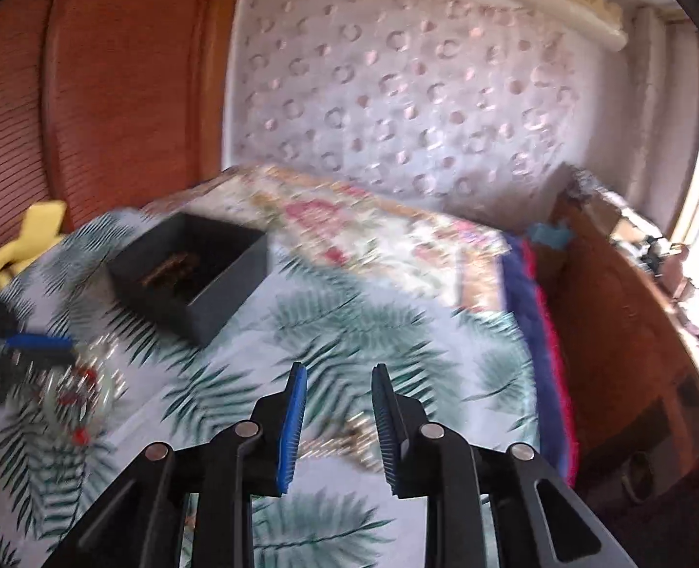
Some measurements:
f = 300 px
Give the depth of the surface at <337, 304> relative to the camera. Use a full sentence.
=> The surface at <337, 304> lies at roughly 30.9 cm from the camera.
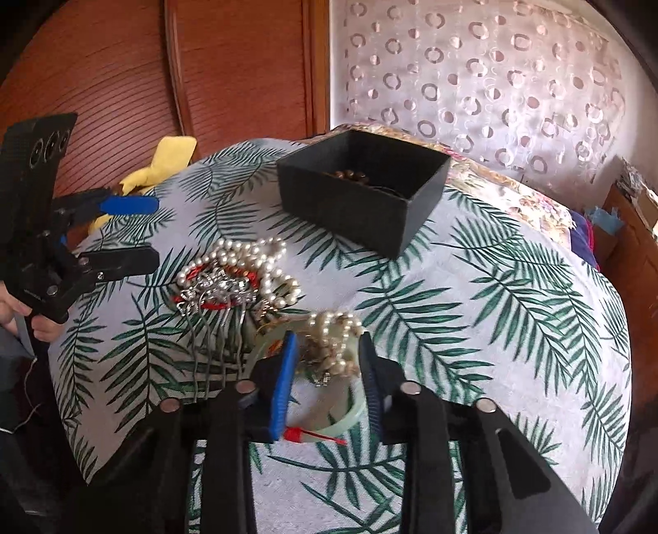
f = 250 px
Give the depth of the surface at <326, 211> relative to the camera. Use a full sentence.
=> The surface at <326, 211> lies at roughly 21.3 cm from the camera.
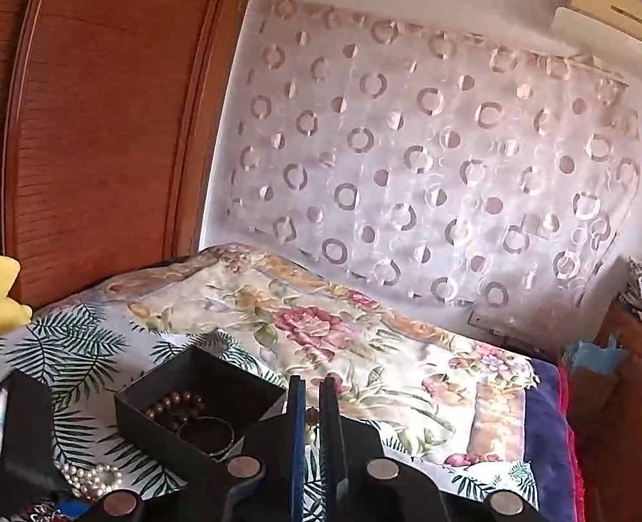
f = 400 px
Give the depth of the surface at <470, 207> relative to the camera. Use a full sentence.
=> The surface at <470, 207> lies at roughly 198.0 cm from the camera.
